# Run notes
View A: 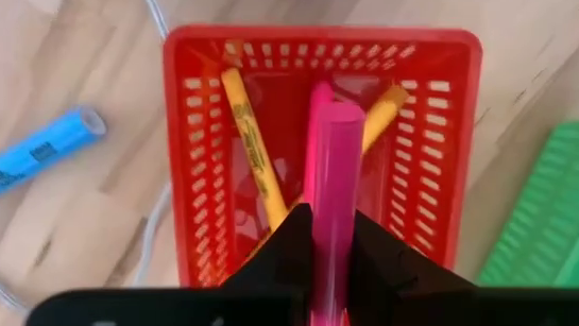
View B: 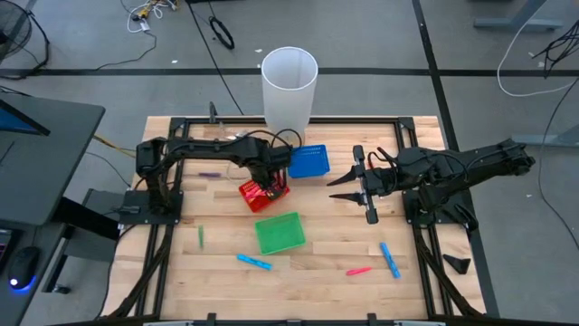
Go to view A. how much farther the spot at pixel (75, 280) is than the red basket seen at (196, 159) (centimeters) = 5.8
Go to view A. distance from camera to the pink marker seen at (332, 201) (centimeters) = 7.3
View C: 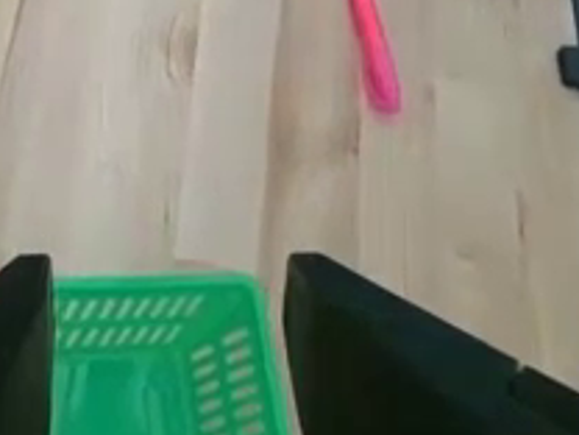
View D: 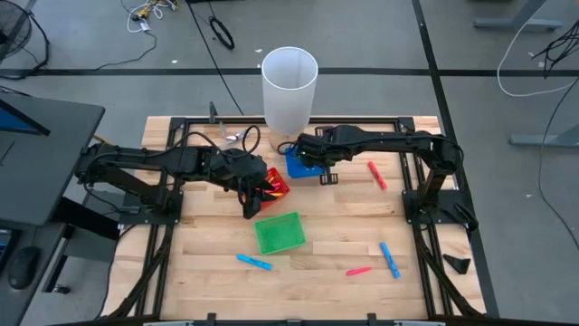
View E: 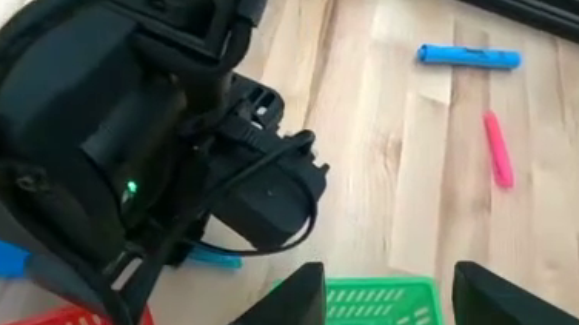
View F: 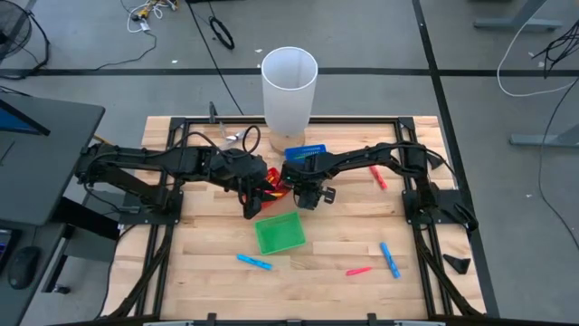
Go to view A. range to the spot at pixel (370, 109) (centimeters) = 17.9
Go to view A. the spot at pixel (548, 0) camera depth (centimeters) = 17.2
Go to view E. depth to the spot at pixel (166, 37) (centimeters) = 17.3
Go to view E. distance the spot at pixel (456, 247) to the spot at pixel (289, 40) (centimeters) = 25.3
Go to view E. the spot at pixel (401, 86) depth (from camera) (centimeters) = 49.6
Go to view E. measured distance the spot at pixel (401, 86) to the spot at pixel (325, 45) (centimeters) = 8.6
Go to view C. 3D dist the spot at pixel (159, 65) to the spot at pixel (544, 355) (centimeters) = 23.5
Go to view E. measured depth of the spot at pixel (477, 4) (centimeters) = 58.7
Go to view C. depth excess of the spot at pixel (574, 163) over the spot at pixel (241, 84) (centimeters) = 8.7
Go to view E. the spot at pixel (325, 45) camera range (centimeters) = 50.5
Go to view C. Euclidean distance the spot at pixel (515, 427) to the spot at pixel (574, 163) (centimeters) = 49.9
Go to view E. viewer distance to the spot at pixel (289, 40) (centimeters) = 49.8
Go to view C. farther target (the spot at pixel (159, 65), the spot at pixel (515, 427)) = spot at pixel (159, 65)
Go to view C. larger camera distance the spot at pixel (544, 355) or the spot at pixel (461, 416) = spot at pixel (544, 355)
